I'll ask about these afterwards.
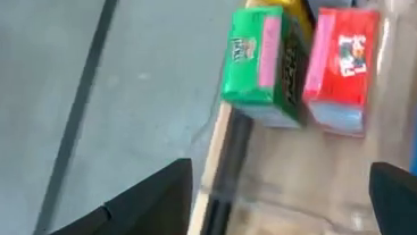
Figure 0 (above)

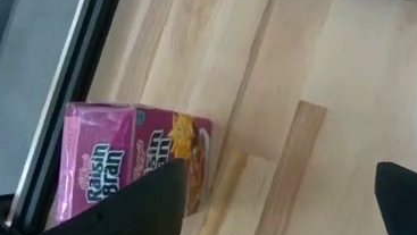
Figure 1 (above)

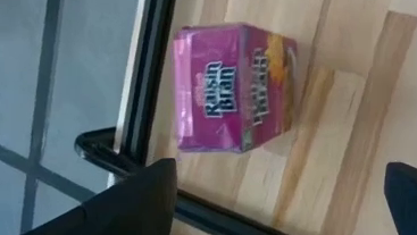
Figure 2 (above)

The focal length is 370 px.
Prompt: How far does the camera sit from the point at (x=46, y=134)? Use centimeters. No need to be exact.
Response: 173 centimetres

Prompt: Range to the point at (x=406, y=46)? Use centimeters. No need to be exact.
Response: 26 centimetres

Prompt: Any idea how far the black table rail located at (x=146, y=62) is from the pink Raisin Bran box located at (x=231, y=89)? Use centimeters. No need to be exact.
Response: 18 centimetres

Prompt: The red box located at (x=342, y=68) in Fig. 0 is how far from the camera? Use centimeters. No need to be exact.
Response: 24 centimetres

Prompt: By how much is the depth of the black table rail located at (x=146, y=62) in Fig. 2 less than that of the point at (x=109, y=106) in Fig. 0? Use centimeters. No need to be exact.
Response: 126 centimetres

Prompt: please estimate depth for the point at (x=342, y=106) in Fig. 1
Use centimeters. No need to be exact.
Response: 27 centimetres

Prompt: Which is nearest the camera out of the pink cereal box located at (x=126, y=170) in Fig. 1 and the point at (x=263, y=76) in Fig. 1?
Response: The pink cereal box located at (x=126, y=170) in Fig. 1

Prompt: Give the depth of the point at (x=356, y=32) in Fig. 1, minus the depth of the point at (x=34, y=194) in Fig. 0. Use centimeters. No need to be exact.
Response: -143 centimetres

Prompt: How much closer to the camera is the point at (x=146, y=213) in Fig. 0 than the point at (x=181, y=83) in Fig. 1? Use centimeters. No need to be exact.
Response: 24 centimetres

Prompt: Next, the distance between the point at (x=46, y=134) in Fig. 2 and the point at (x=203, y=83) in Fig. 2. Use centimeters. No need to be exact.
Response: 169 centimetres

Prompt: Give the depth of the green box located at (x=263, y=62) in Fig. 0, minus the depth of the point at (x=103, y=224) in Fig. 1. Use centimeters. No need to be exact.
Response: 19 centimetres

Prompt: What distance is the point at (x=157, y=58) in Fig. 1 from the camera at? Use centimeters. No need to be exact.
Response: 33 centimetres

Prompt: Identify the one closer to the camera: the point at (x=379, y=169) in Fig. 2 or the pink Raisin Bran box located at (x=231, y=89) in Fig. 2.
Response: The pink Raisin Bran box located at (x=231, y=89) in Fig. 2

